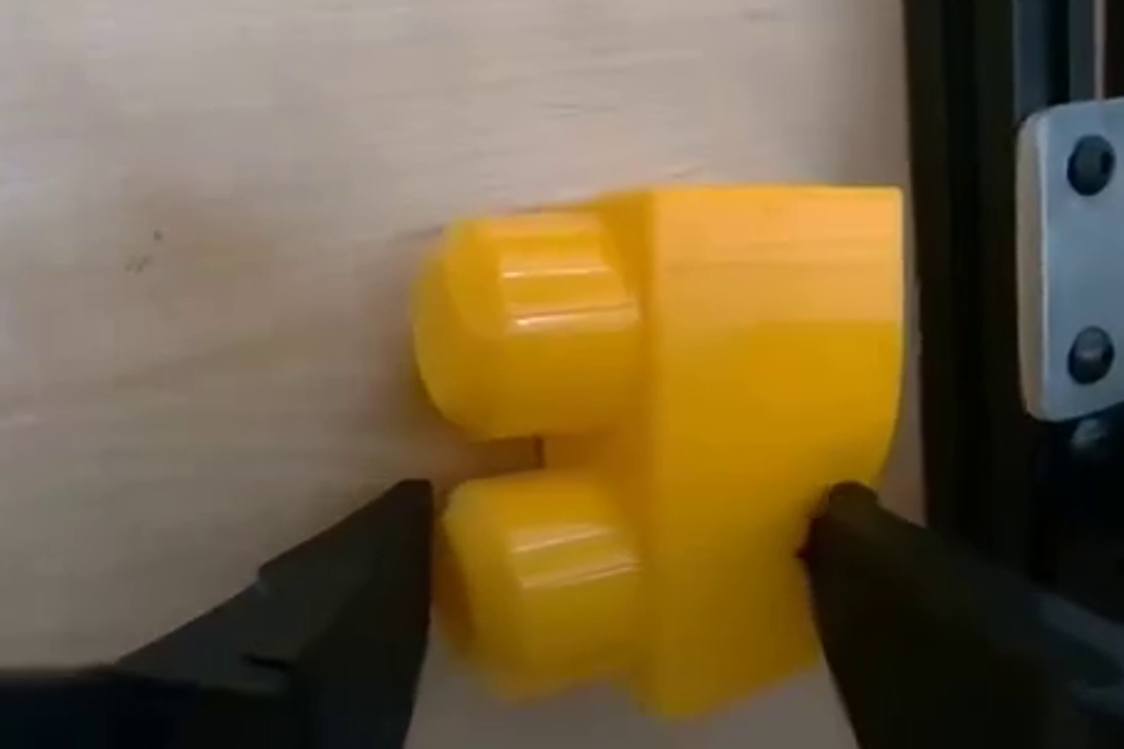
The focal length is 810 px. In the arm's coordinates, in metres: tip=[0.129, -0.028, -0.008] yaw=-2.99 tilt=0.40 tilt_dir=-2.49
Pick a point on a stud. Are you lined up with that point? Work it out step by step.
Stud: at (504, 579)
Going straight down, the gripper lands at: (630, 510)
Gap right in the picture ≈ -0.022 m
Gap up in the picture ≈ 0.000 m
Picture right, in the arm's axes = (cos(yaw), sin(yaw)) = (cos(-2.99), sin(-2.99)) = (-0.989, -0.151)
Picture up, in the arm's axes = (-sin(yaw), cos(yaw)) = (0.151, -0.989)
Move = gap right × picture right + gap up × picture up = -0.022 × (-0.989, -0.151) + 0.000 × (0.151, -0.989) = (0.022, 0.003) m
Target = tip + move = (0.129, -0.028) + (0.022, 0.003) = (0.151, -0.025) m
Length of the move = √(0.022² + 0.003²) = 0.022 m
Lined up (within 0.02 m)? 0.022 ≥ 0.02, so no
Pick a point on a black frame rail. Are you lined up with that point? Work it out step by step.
Black frame rail: at (998, 172)
Going straight down, the gripper lands at: (630, 510)
Gap right in the picture ≈ 0.055 m
Gap up in the picture ≈ 0.046 m
Picture right, in the arm's axes = (cos(yaw), sin(yaw)) = (cos(-2.99), sin(-2.99)) = (-0.989, -0.151)
Picture up, in the arm's axes = (-sin(yaw), cos(yaw)) = (0.151, -0.989)
Move = gap right × picture right + gap up × picture up = 0.055 × (-0.989, -0.151) + 0.046 × (0.151, -0.989) = (-0.047, -0.054) m
Target = tip + move = (0.129, -0.028) + (-0.047, -0.054) = (0.082, -0.082) m
Length of the move = √((-0.047)² + (-0.054)²) = 0.072 m
Lined up (within 0.02 m)? 0.072 ≥ 0.02, so no
